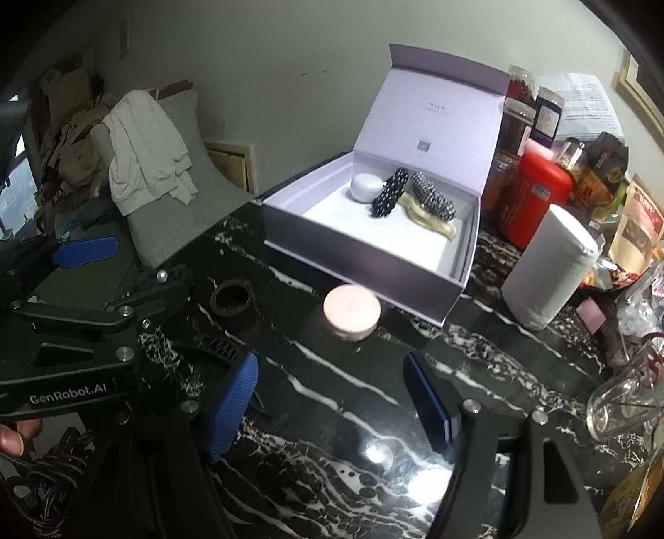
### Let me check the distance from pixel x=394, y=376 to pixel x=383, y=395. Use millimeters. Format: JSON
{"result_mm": 20}

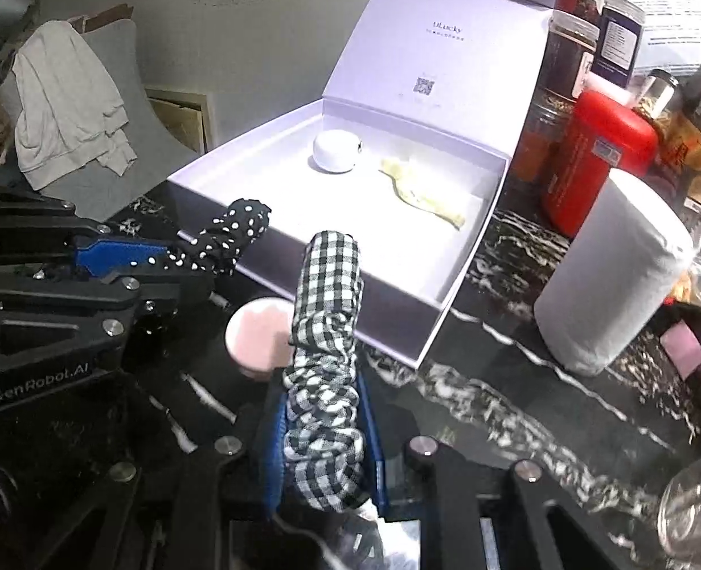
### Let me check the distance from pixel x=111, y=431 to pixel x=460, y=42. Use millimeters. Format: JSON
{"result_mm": 468}

